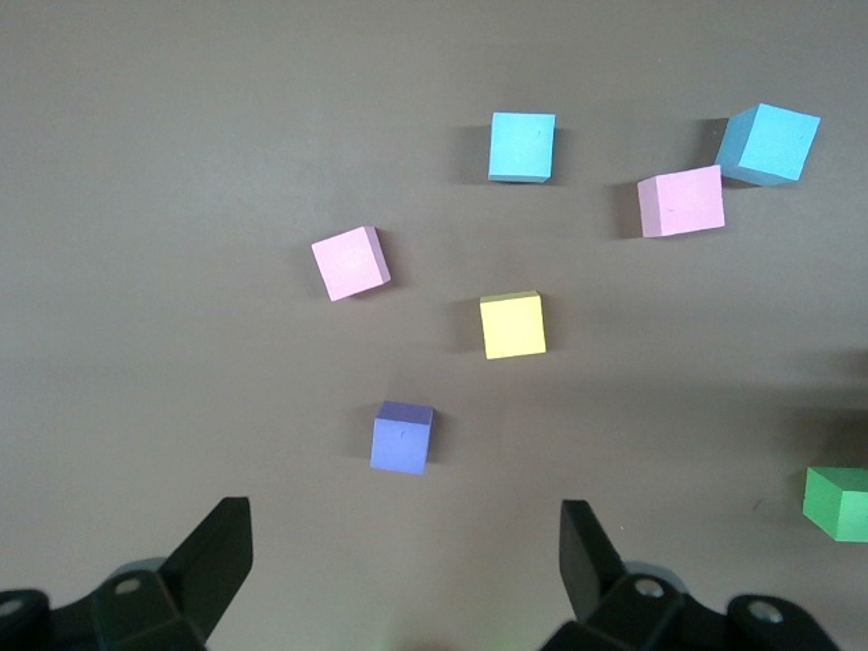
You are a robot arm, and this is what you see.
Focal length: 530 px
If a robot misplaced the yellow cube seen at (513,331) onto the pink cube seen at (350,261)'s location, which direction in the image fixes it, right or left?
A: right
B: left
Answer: A: right
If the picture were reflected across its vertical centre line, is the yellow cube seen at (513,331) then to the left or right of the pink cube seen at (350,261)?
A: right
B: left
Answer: B: left
